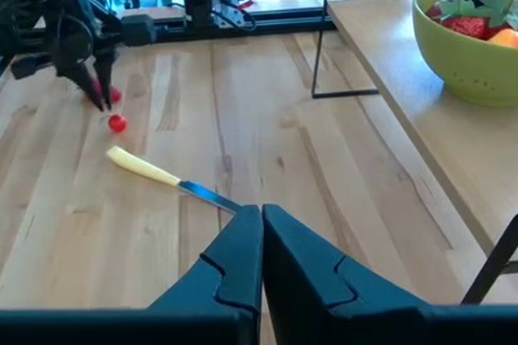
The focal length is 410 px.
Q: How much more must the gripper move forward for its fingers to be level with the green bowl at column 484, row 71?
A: 19.9 centimeters from the fingertips.
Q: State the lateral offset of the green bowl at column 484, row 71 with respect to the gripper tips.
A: 17.2 centimeters to the right.
